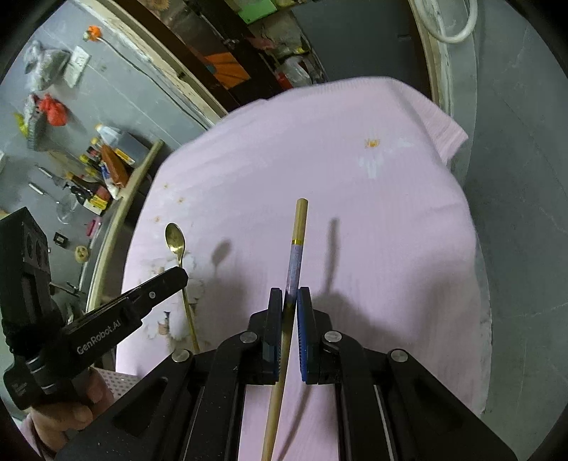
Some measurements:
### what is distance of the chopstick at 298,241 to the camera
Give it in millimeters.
121 millimeters.

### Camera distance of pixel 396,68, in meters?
0.621 meters.

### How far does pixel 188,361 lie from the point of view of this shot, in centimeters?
6.1 centimeters.

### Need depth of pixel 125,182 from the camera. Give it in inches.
25.3 inches.

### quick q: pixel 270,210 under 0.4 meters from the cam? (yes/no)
Yes.

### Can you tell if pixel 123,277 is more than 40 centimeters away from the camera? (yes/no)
Yes.

